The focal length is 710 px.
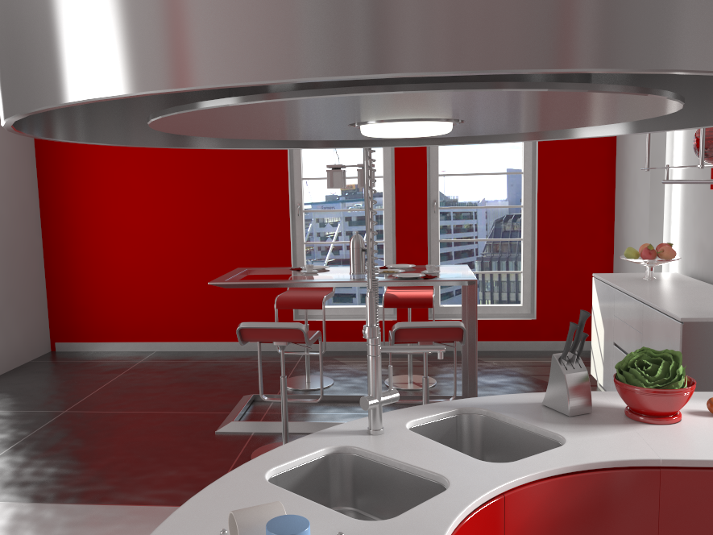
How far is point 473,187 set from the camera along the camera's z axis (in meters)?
6.76

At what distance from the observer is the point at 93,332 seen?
23.3ft

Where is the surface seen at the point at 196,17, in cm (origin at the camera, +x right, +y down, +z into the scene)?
(-7, -12, 33)

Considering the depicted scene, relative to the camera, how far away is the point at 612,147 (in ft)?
21.3

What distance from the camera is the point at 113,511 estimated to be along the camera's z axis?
355 centimetres

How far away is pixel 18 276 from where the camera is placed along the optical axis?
6.59 m

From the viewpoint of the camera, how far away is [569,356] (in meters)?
2.24

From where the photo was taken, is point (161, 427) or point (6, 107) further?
point (161, 427)

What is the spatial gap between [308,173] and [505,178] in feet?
6.11

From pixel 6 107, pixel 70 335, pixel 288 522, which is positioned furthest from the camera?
pixel 70 335

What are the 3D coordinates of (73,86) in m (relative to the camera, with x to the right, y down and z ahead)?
(-0.15, -0.10, 0.37)

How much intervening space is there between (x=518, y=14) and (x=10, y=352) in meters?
6.96

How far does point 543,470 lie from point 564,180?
5141 mm

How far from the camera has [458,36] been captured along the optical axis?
0.31m

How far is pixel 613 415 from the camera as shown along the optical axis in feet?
7.24

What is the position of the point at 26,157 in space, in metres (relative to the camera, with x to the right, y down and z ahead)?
(-3.15, -1.05, 6.77)

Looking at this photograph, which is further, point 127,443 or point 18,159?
point 18,159

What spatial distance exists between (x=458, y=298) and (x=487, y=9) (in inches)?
262

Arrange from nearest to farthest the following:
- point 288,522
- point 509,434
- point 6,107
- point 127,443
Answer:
point 6,107
point 288,522
point 509,434
point 127,443

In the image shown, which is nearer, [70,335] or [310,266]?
[310,266]

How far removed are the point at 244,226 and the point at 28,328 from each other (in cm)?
228

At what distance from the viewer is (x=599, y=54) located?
1.03 ft

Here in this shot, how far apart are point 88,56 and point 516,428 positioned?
2009 mm
